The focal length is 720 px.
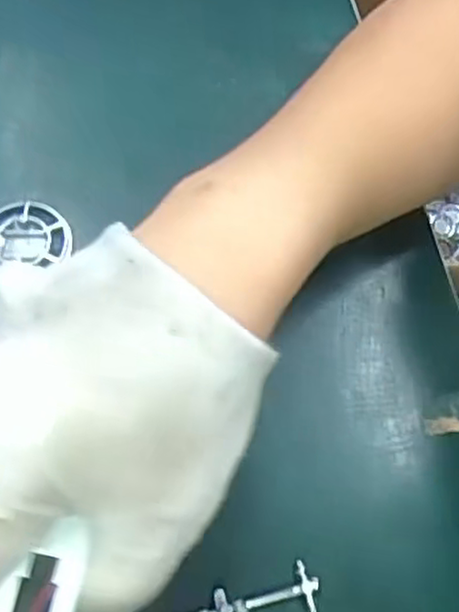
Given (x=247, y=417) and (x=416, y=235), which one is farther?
(x=416, y=235)

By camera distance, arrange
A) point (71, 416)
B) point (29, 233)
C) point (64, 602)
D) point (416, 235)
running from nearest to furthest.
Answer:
point (71, 416) < point (64, 602) < point (29, 233) < point (416, 235)

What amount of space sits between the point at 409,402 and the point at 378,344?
0.090 feet

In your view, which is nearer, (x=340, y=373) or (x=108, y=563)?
(x=108, y=563)

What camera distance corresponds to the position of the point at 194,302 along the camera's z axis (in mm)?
201

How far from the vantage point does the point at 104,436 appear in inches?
7.33

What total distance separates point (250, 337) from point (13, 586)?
0.320 feet

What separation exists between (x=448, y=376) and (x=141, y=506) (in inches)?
6.54

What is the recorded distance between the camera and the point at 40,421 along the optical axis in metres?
0.182

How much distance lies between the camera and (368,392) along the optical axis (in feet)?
1.002

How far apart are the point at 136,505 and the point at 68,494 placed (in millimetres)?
20

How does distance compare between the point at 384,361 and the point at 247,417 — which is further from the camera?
the point at 384,361

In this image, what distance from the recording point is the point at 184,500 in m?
0.201

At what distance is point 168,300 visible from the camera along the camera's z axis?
20.0cm

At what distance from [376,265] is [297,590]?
0.144 metres

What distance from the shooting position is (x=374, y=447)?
0.991 ft

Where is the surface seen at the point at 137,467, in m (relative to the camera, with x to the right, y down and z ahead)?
(-0.025, 0.043, 0.192)

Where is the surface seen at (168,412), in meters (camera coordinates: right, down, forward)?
(-0.016, 0.029, 0.194)

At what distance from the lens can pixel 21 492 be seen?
0.593ft

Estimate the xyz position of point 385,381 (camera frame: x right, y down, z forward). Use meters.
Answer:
(0.066, 0.032, 0.306)

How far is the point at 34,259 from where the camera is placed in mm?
299

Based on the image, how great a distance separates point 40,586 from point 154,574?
3.3cm

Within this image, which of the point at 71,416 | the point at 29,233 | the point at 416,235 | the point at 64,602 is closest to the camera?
the point at 71,416
